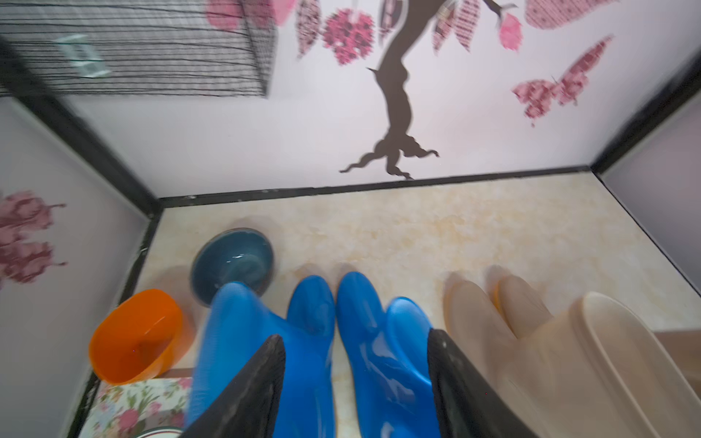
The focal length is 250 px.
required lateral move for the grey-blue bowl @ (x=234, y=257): left
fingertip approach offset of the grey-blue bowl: 13 in
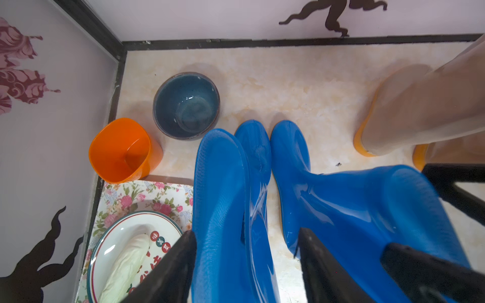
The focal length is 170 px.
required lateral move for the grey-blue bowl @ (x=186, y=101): left
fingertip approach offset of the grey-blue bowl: 13 in
